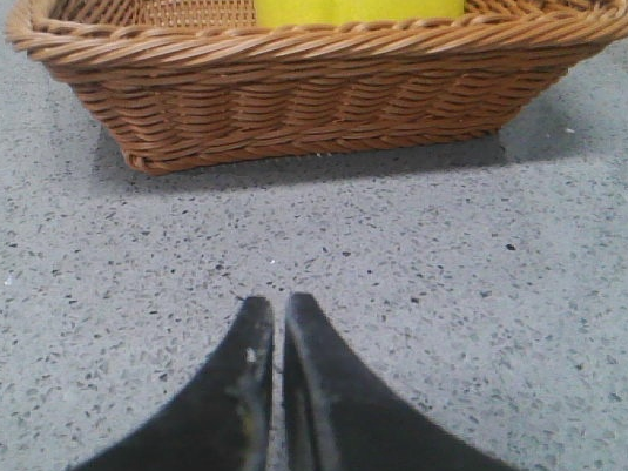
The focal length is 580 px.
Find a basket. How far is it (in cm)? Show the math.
Location: (311, 81)
Opposite edges: (29, 57), (587, 57)
Apparent size = 587 − 29 = 558 px
Physical size ≈ 19.7 cm
Depth = focal length × physical size / apparent size = 580 × 19.7 / 558 = 20.5 cm
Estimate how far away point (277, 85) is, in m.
0.207
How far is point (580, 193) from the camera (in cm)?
23.7
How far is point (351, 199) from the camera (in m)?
0.232
